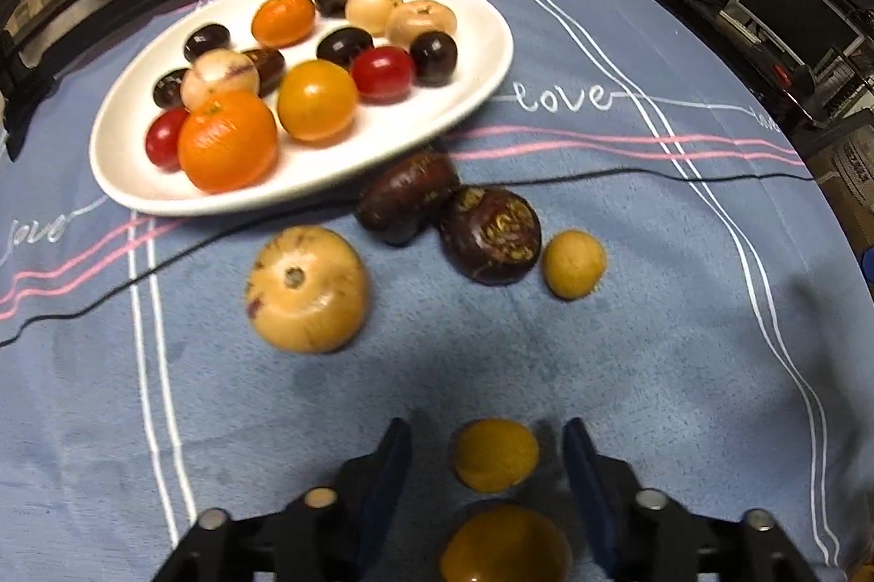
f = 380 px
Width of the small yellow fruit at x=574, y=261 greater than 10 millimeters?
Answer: yes
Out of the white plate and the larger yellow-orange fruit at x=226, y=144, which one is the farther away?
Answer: white plate
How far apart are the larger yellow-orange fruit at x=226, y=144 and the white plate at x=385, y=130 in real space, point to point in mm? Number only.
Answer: 78
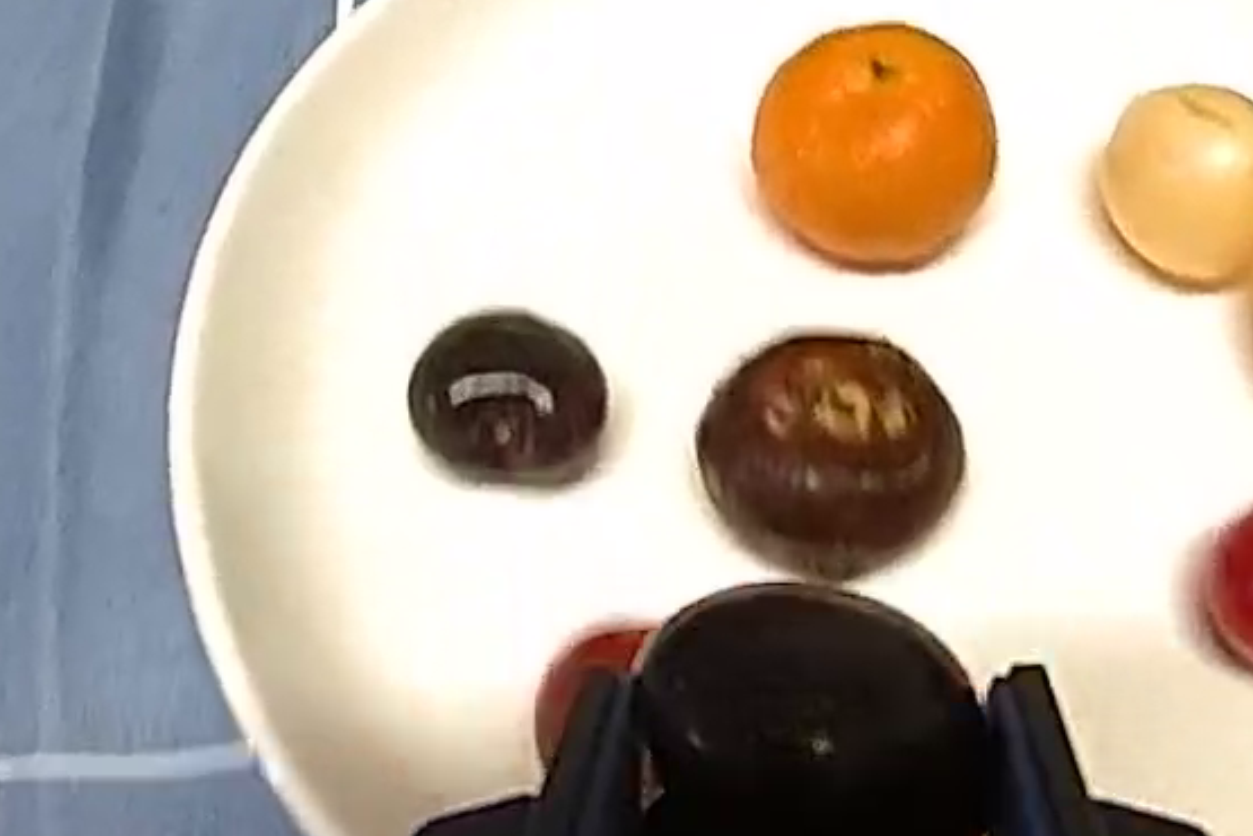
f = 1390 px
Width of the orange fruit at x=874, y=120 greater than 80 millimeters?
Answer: no
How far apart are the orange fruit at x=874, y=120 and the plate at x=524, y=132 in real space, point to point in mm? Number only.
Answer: 70
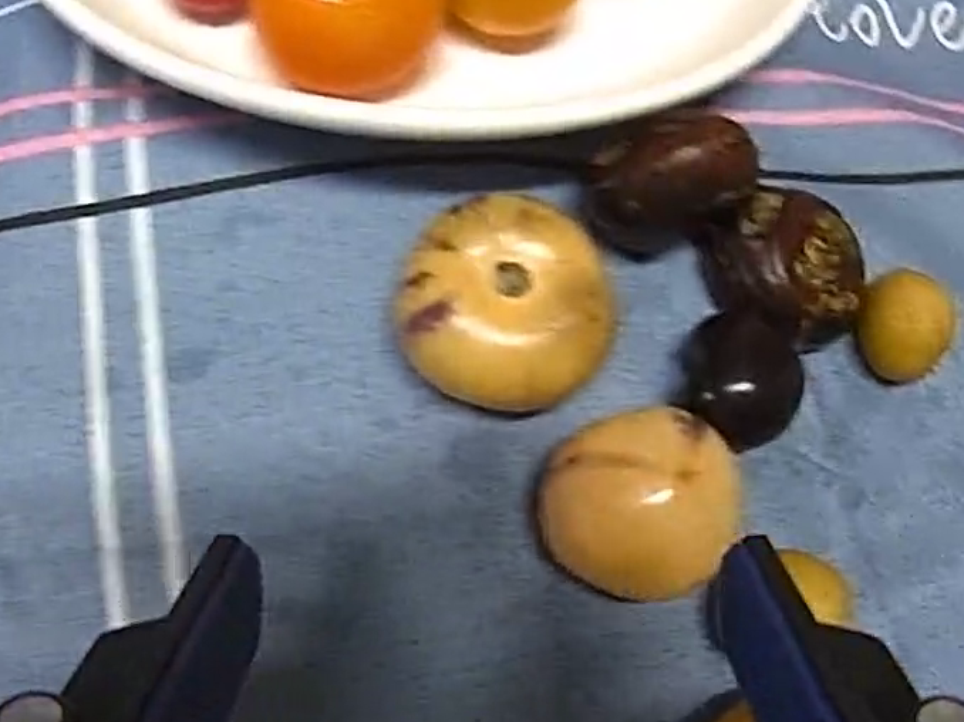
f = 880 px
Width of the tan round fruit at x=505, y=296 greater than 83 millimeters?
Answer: no
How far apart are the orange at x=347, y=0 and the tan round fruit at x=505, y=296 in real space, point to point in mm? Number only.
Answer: 73
